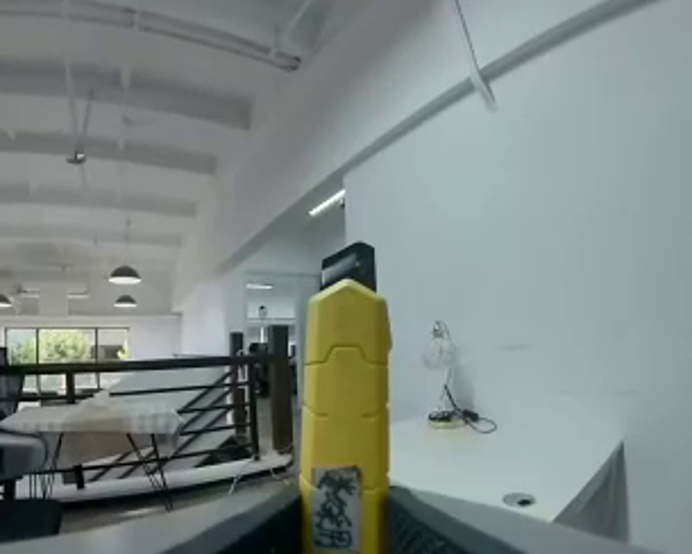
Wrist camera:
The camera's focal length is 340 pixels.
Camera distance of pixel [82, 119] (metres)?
Approx. 3.27 m.
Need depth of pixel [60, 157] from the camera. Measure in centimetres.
Approx. 384 cm.
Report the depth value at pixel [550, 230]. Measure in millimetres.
Approx. 1074 mm.
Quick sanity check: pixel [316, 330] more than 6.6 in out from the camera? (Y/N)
N.
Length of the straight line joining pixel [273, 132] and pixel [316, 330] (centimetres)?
Approx. 342 cm.
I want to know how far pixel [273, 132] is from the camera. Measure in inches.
Approx. 124 in.
